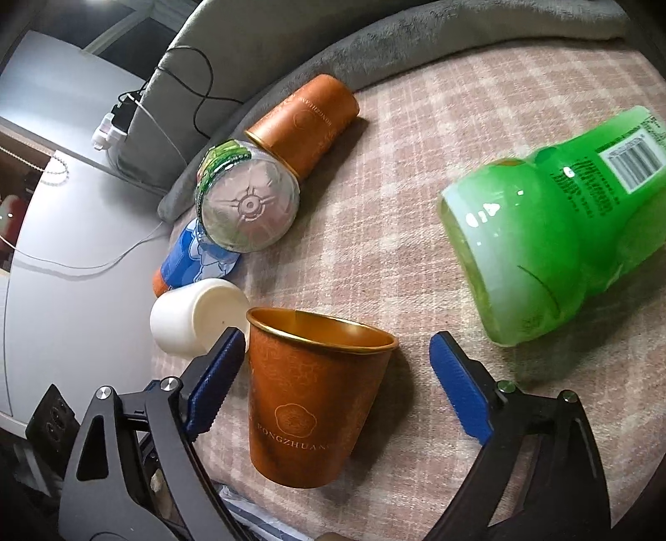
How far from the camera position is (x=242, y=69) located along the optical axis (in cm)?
22.2

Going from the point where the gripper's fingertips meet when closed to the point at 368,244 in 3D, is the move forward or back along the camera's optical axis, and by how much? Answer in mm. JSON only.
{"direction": "forward", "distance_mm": 27}

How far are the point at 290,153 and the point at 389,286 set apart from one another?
0.114 metres

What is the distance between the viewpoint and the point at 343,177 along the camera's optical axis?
0.188 meters

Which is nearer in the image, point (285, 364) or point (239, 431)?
point (285, 364)

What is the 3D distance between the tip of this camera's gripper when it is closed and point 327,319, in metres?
0.009

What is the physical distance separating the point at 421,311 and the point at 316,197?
12.3 cm

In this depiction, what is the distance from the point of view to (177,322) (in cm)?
15.6

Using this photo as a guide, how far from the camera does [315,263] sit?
17.9 cm

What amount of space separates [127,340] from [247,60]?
0.538 m

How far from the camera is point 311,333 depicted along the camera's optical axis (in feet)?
0.424

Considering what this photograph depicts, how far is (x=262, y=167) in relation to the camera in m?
0.161

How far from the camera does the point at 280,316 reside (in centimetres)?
12.6

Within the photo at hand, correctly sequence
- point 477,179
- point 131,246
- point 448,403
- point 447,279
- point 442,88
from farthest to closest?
point 131,246, point 442,88, point 447,279, point 448,403, point 477,179

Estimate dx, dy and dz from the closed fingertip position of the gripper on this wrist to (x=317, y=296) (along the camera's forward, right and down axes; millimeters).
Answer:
(40, -12, -14)

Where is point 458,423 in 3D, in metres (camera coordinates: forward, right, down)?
(0.091, 0.058, 0.074)

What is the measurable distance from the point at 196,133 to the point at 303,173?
267mm

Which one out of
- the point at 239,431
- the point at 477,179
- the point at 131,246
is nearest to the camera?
the point at 477,179

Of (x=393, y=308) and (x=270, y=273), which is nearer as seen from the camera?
(x=393, y=308)

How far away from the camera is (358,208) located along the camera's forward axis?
17.0cm

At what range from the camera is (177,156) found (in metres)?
0.367

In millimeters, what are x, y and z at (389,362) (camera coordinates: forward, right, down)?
(124, 29, 52)

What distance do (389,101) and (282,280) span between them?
0.173 m

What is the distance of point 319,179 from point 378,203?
0.068 m

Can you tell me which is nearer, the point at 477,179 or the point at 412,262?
the point at 477,179

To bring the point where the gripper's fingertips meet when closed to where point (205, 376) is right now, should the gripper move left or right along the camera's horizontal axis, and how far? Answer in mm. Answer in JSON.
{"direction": "left", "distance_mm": 45}

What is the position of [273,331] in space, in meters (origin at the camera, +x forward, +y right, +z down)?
(0.084, -0.021, 0.023)
